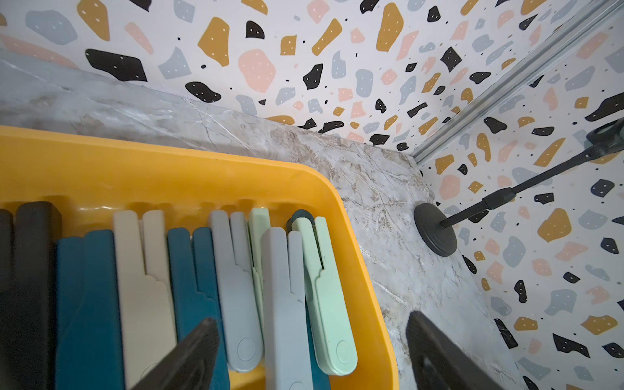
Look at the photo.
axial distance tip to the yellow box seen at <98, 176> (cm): 10
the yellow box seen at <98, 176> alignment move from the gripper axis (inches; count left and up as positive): +6, +1
